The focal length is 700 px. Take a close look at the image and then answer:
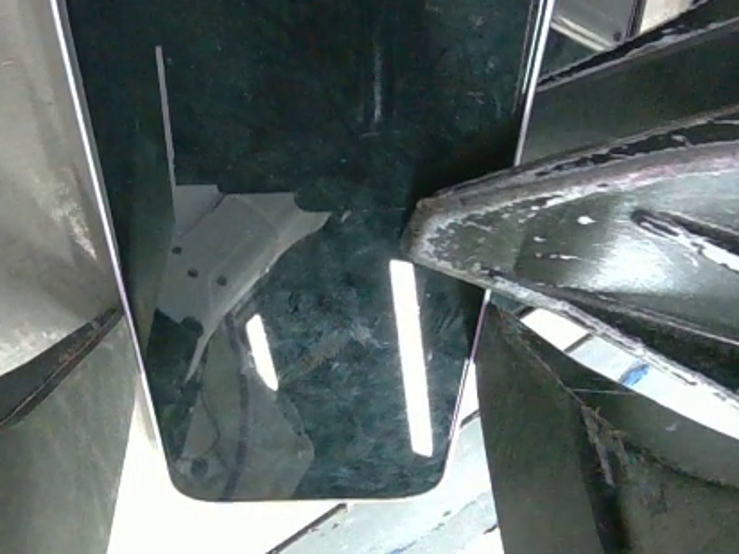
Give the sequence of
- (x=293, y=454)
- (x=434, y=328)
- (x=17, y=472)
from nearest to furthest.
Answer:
(x=17, y=472), (x=434, y=328), (x=293, y=454)

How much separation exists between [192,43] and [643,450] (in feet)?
0.26

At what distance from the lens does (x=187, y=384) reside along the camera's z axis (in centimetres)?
14.6

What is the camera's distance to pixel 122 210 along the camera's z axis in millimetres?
115

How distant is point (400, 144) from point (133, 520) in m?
0.14

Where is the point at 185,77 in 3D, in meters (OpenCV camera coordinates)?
(-0.027, -0.030, 0.100)

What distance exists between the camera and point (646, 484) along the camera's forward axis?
3.00 inches

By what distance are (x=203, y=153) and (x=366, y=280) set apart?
4.0 cm

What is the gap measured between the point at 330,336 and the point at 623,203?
6.1cm

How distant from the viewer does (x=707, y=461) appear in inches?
2.96

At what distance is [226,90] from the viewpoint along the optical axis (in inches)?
4.04

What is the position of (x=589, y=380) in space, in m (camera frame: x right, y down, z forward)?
(0.032, 0.015, 0.106)

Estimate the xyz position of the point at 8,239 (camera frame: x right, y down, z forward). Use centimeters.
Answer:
(-6.4, -0.7, 11.8)

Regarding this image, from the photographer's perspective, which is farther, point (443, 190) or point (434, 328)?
point (434, 328)

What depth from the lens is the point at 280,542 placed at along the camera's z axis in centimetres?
25.9

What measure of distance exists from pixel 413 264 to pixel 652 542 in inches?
2.59

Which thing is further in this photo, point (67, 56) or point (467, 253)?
point (467, 253)

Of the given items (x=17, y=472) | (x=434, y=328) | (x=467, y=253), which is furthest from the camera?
(x=434, y=328)

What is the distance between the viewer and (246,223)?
120 millimetres

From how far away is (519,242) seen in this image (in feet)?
0.38

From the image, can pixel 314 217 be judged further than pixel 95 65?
Yes

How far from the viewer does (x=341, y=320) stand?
0.14 m
